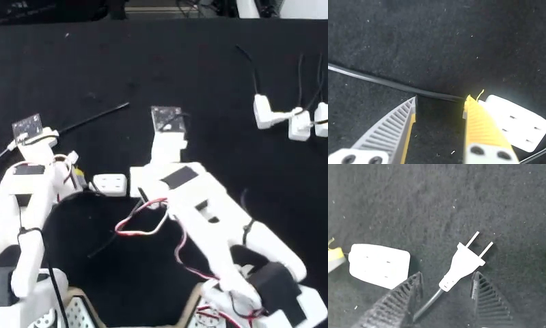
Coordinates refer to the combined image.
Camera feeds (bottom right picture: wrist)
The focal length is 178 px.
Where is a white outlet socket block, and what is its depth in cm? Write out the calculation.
Location: (378, 265)
Edge pixels: (374, 284), (382, 246)
Span in the image = sqrt((382 - 374)**2 + (284 - 246)**2) = 39 px
Physical span ~ 3.2 cm
Distance = focal length * physical span / span in the image = 178 * 3.2 / 39 = 14.6 cm
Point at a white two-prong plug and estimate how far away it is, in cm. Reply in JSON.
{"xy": [465, 263], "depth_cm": 13.9}
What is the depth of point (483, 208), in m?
0.14
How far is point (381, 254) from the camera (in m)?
0.14
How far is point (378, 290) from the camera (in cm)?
16.8
